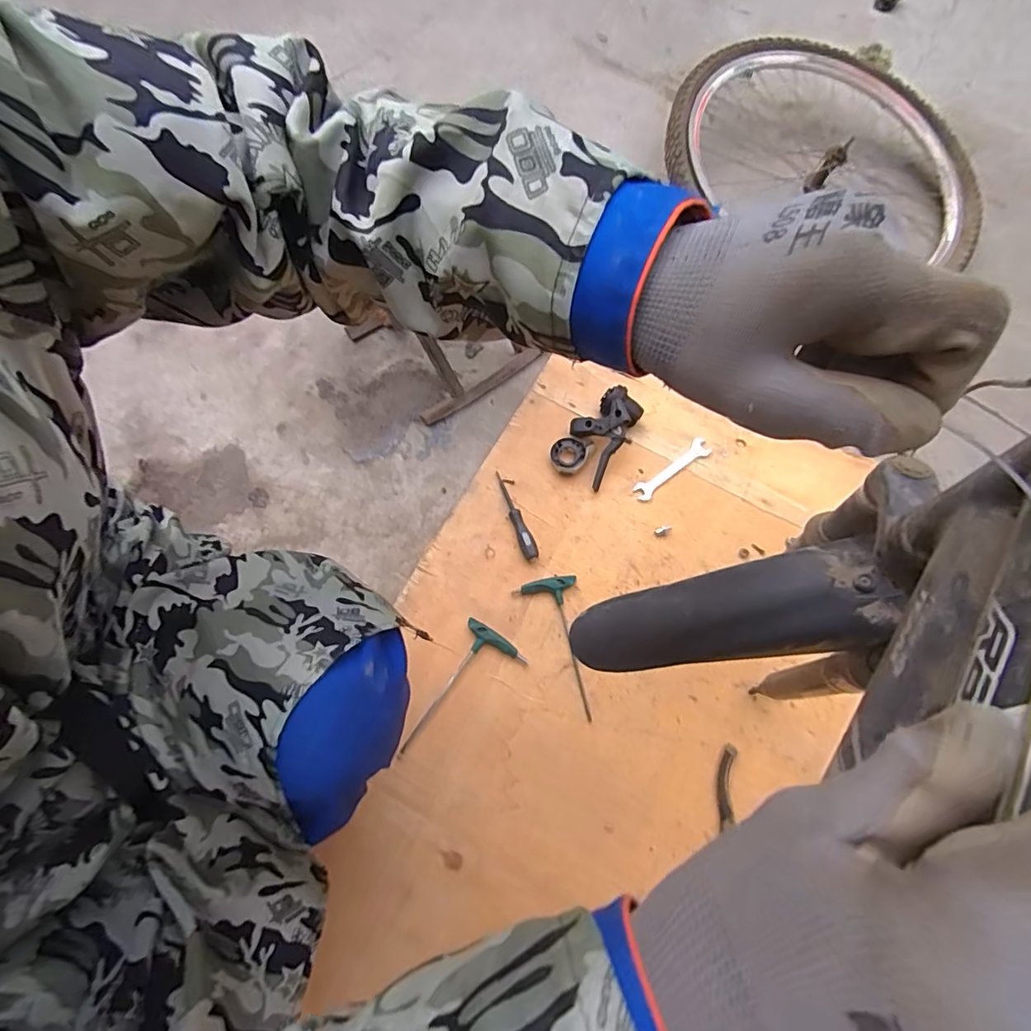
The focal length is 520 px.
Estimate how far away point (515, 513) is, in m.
0.741
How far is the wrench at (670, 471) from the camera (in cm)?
80.1
